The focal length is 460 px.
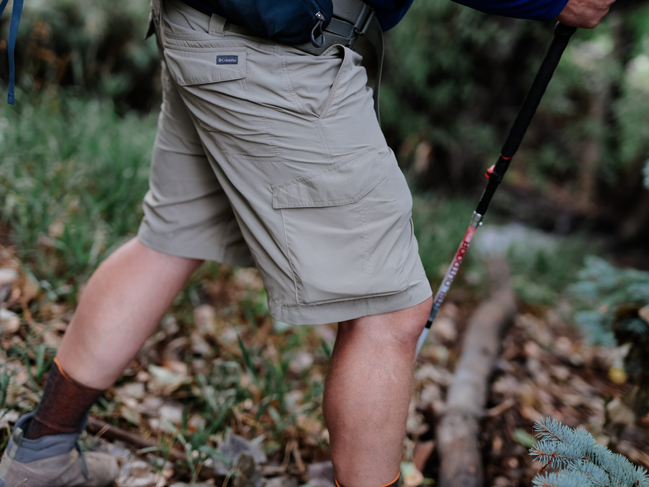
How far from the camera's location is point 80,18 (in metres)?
3.88

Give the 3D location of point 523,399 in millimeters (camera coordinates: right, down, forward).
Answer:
(939, 736, 2178)

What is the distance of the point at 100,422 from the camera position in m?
1.54

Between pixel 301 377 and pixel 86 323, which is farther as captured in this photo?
pixel 301 377

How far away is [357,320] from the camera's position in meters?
1.08

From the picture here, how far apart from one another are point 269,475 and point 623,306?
1.35 meters

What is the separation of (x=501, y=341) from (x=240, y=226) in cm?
200

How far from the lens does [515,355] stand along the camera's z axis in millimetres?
2646

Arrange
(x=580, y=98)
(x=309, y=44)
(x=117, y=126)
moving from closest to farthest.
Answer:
(x=309, y=44) < (x=117, y=126) < (x=580, y=98)

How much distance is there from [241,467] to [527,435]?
3.95 ft

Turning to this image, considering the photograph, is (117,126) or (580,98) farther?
(580,98)

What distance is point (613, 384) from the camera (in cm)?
264

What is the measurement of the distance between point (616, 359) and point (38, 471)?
1931mm

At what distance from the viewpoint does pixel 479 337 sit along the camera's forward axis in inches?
96.8

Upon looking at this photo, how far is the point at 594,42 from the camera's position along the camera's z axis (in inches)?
161

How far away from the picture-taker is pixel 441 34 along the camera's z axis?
4.42 metres

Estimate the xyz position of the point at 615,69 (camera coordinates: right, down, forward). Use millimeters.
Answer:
(3205, -1920, 5068)

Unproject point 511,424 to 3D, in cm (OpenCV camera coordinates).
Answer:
(80, 77, 197)

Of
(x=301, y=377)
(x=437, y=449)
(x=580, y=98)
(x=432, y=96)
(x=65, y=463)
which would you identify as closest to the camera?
(x=65, y=463)

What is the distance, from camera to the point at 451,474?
1.50m

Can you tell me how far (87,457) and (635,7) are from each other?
170 inches

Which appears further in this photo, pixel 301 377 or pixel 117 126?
pixel 117 126

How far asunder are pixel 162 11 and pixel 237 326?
4.83 ft
